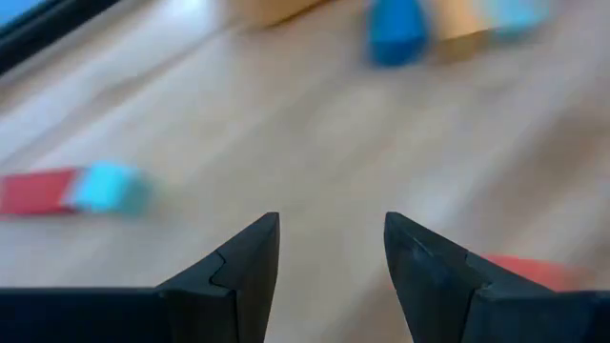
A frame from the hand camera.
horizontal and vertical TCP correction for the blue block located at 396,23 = Right by 5.2cm, then up by 8.1cm
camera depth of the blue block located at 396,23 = 21.5cm
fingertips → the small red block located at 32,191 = 22.6cm
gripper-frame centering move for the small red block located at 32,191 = Left by 20.1cm, then down by 2.8cm
